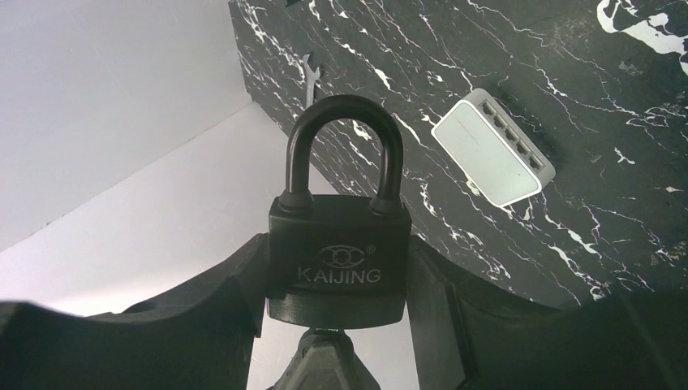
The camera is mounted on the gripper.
[request] The black padlock — real length?
Options: 7.2 inches | 3.5 inches | 1.7 inches | 0.8 inches
[reply] 3.5 inches
[request] Teleop here, how wide is the black padlock so I can set the jaws?
Options: 3.8 inches | 2.0 inches
[reply] 2.0 inches
[request] Depth of the dark arched shackle from the viewer?
Options: 8.8 inches | 16.7 inches | 4.6 inches | 2.4 inches
[reply] 4.6 inches
[request] From this vantage point, how far off is the silver wrench?
Options: 38.8 inches | 20.5 inches | 73.7 inches
[reply] 20.5 inches
